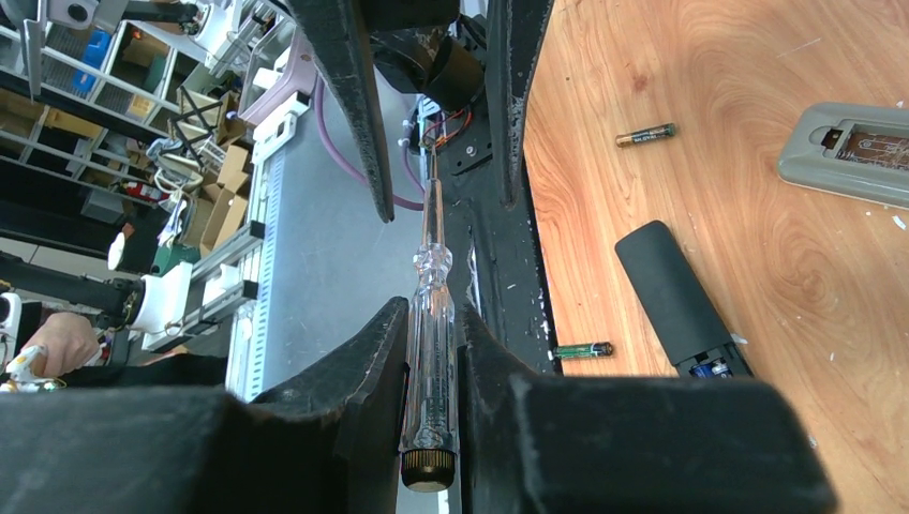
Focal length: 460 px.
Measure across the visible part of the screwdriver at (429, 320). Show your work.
True size ≈ 1.3 cm
Edge pixels: (408, 320), (453, 320)
Size in the image = 453 − 408 = 45 px
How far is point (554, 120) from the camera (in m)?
0.42
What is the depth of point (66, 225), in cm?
410.7
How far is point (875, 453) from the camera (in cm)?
22.4
